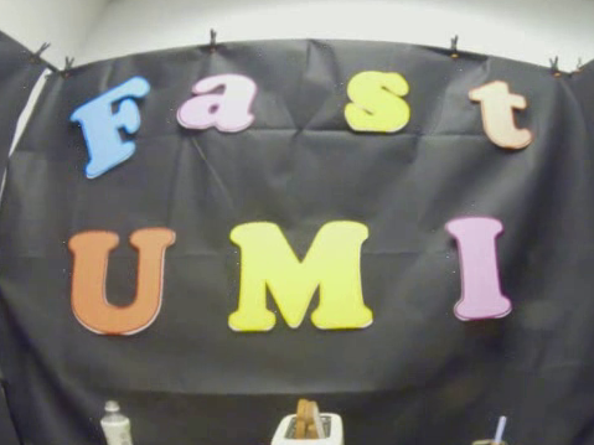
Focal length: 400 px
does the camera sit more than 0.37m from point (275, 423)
yes
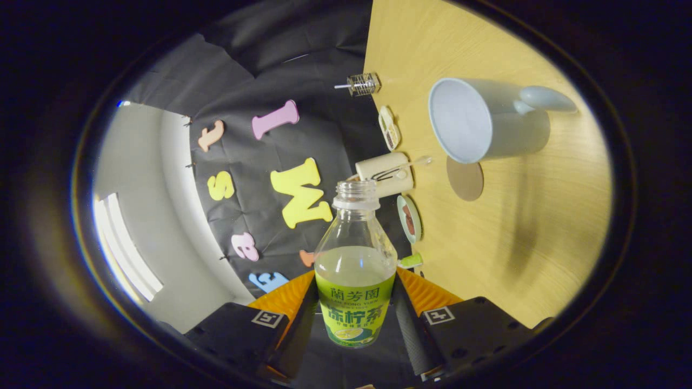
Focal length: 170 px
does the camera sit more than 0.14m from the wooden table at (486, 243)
yes
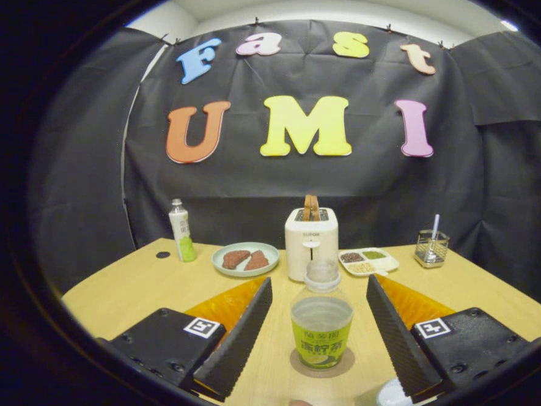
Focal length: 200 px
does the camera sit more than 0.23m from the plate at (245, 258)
yes
